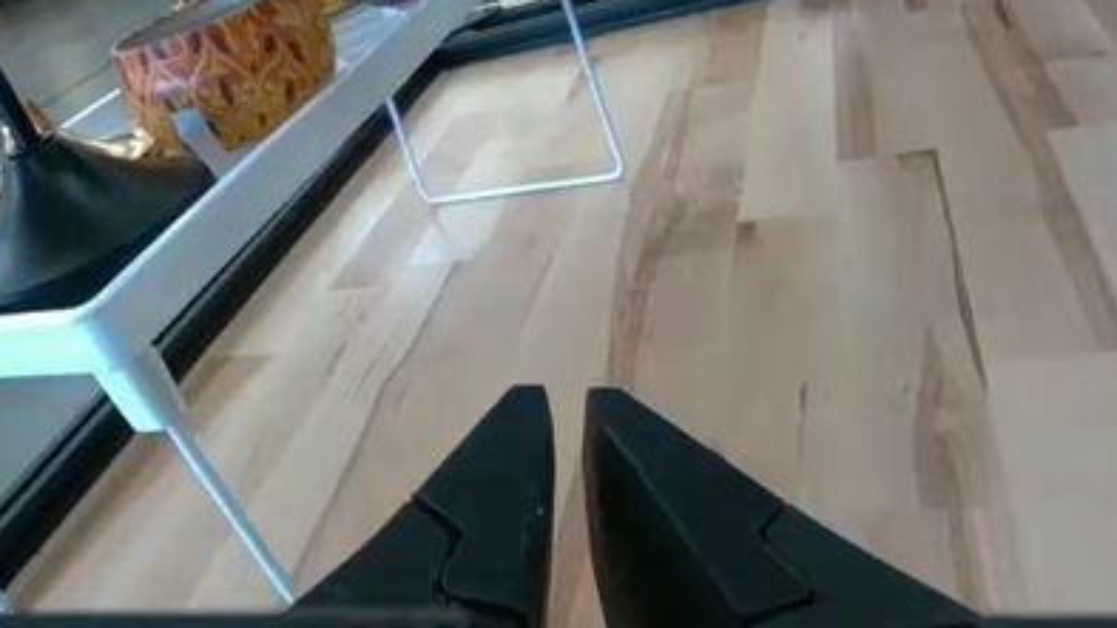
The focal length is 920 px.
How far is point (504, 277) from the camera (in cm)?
47.4
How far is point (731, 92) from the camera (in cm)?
57.2
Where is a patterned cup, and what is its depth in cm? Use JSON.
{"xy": [231, 58], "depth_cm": 24.8}
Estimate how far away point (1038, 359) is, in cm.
29.8
